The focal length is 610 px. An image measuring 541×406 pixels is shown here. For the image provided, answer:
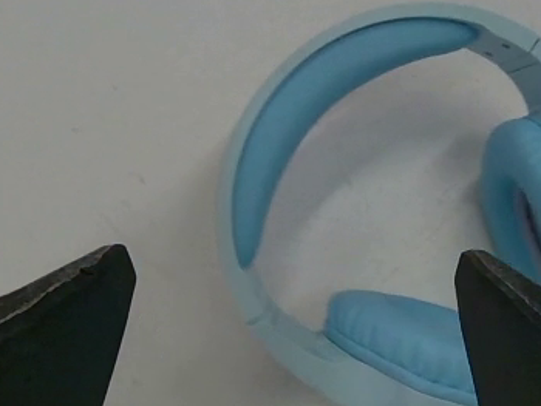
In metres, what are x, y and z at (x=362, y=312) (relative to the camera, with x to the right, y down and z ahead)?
(0.039, 0.046, 0.256)

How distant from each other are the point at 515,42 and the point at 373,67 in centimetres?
6.1

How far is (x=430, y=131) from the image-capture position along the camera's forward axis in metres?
0.35

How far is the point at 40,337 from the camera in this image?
108 mm

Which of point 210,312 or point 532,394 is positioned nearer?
point 532,394

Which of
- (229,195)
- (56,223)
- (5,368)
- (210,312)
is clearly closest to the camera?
(5,368)

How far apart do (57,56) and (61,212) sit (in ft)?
0.36

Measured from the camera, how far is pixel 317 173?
35.7cm

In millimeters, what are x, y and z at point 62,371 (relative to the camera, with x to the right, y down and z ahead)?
(-39, 32, 117)

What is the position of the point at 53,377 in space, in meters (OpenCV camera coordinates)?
(-0.039, 0.032, 0.112)

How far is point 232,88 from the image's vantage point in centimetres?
38.1

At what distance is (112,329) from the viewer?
0.469 feet

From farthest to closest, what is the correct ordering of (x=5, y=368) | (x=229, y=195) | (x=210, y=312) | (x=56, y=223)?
1. (x=56, y=223)
2. (x=210, y=312)
3. (x=229, y=195)
4. (x=5, y=368)

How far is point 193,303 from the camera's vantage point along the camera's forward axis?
0.35 m

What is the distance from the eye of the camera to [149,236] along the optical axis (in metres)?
0.37

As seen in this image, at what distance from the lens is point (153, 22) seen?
40.5 centimetres

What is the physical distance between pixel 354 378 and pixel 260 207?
0.269ft

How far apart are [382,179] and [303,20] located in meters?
0.12

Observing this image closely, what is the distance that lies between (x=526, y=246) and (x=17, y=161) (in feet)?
1.03

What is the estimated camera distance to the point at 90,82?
1.326 ft

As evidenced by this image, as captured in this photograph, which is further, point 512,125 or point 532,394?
point 512,125

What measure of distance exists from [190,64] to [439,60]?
0.16 metres

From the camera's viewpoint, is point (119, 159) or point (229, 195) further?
point (119, 159)
